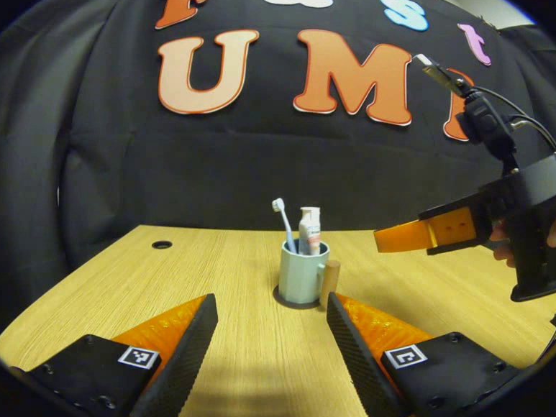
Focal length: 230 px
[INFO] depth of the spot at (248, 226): 73.1 cm
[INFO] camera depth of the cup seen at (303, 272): 36.0 cm
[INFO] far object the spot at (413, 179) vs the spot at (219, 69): the spot at (413, 179)
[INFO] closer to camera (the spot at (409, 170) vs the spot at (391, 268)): the spot at (391, 268)
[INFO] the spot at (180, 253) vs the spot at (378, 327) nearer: the spot at (378, 327)
